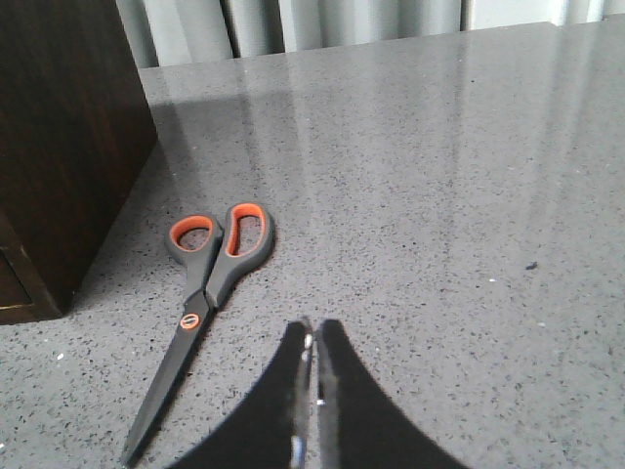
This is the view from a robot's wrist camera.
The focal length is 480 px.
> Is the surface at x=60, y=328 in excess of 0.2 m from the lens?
Yes
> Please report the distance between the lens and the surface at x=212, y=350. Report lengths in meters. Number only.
0.266
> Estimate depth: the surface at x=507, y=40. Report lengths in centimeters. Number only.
64.4
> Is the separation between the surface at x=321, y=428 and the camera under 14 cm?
Yes
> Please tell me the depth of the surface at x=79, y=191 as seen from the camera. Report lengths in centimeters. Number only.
32.9
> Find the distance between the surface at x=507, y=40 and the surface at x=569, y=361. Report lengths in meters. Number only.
0.530
